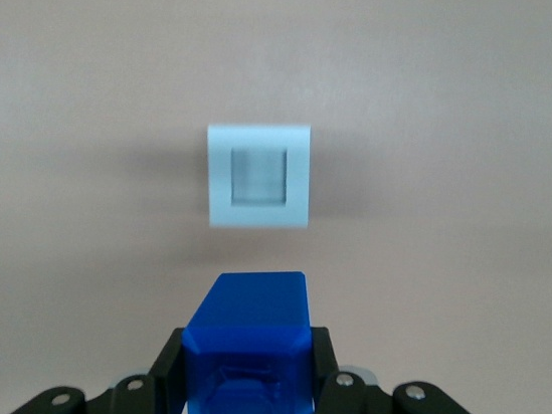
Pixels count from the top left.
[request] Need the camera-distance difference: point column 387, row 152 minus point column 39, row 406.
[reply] About 328 mm.
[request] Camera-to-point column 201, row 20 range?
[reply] About 396 mm.
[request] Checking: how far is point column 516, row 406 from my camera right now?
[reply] About 492 mm.
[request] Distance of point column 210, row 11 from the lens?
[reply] About 394 mm.
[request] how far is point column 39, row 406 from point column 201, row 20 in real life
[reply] About 385 mm.
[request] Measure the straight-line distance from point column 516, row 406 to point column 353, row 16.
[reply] About 516 mm.
